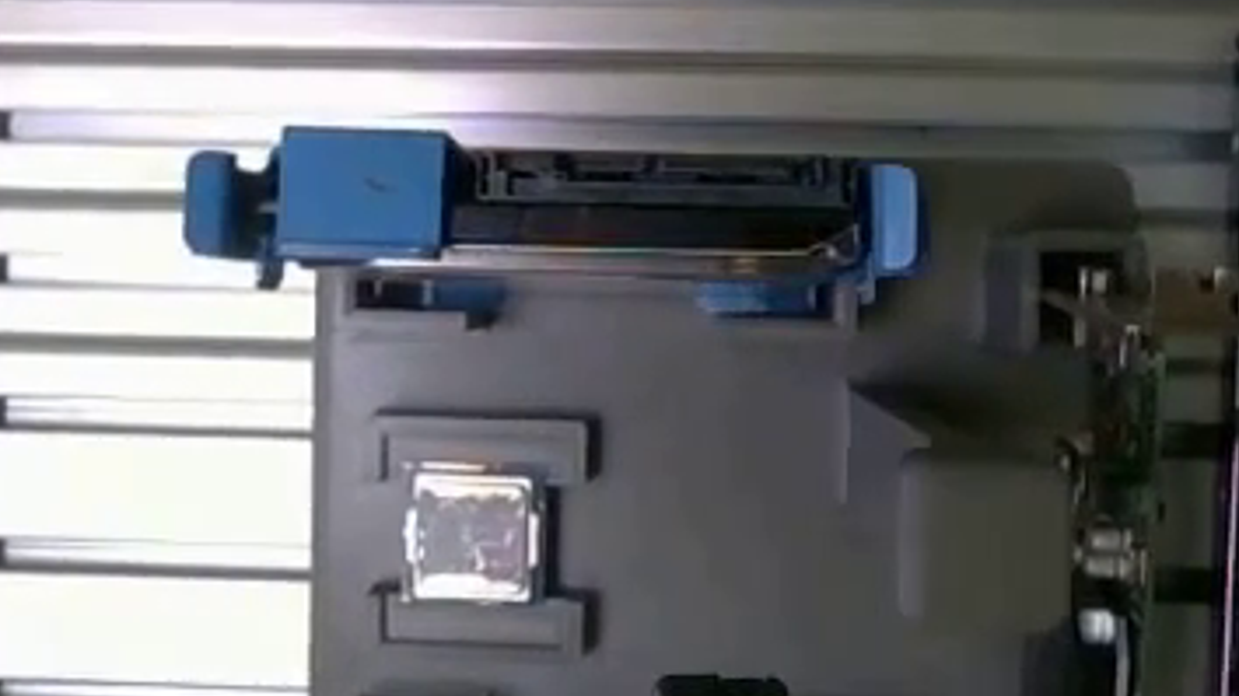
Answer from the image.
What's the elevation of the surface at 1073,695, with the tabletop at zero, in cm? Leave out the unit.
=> 7.5
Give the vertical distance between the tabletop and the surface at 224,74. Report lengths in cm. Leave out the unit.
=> 0.0
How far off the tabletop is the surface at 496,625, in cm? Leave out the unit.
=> 1.6
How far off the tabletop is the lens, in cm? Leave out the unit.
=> 37.4
